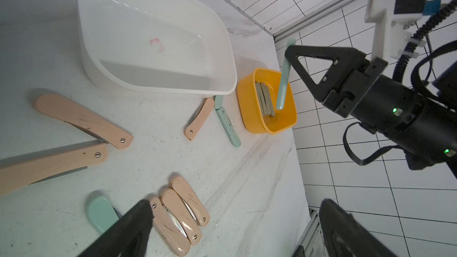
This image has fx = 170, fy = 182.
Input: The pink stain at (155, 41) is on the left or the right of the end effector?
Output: Left
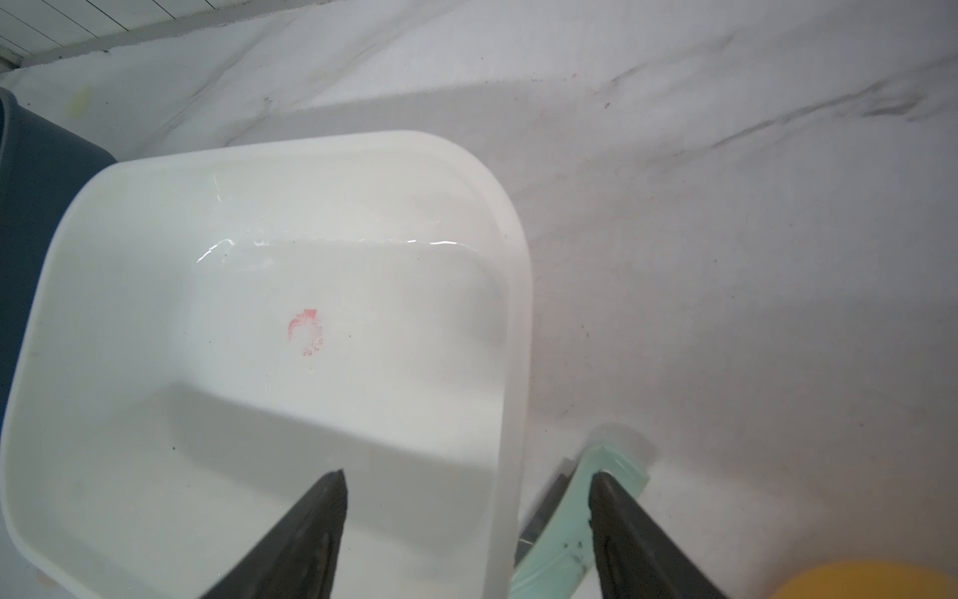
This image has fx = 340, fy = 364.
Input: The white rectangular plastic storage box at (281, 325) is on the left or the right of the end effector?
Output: Left
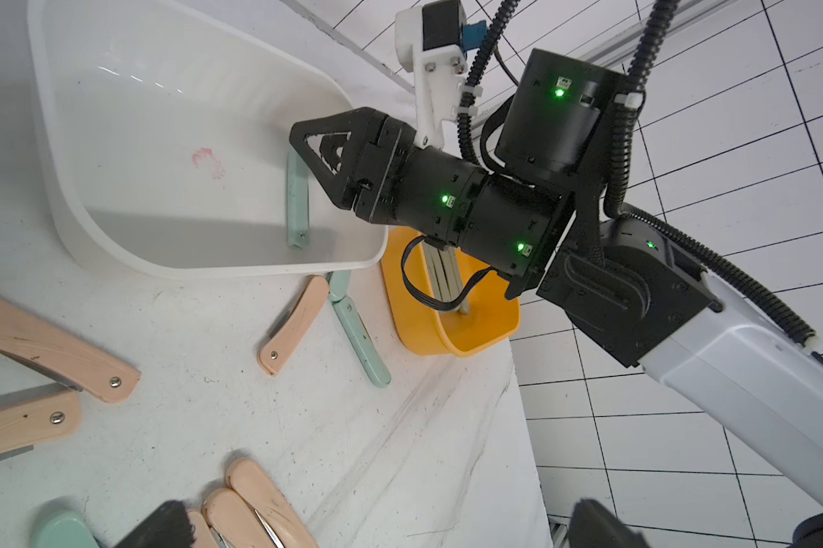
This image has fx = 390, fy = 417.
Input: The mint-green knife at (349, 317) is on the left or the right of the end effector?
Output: Left
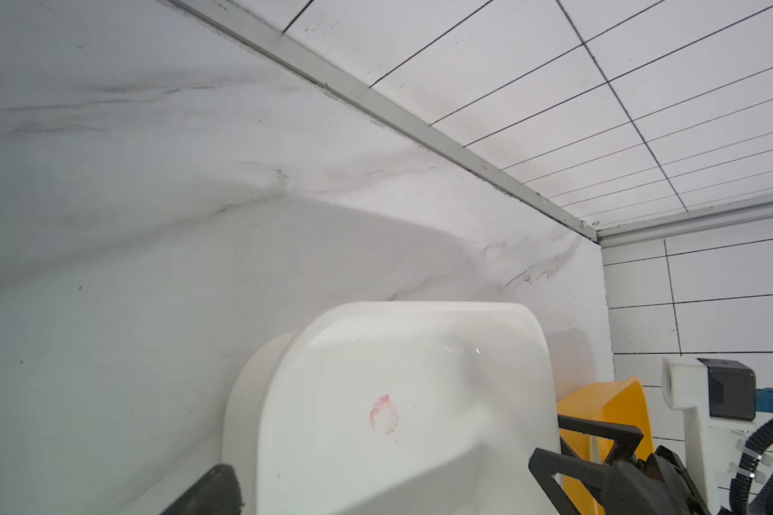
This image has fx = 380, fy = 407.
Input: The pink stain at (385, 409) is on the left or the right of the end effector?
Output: Left
